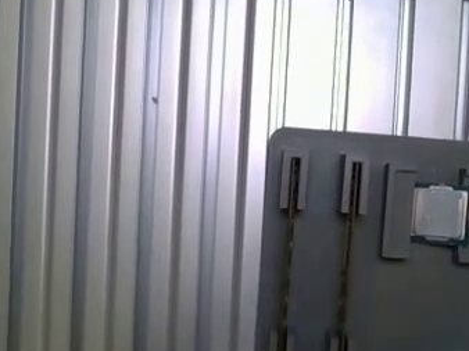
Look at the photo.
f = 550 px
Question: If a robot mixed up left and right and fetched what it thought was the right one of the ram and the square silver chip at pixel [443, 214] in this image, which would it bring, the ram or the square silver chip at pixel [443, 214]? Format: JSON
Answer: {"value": "the ram"}

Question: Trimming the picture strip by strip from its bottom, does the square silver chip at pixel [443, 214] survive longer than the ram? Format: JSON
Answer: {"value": "yes"}

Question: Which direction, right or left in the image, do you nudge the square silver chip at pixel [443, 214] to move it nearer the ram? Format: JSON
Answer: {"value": "left"}

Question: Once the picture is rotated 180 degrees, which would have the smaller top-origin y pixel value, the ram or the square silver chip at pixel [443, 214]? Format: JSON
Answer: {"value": "the ram"}

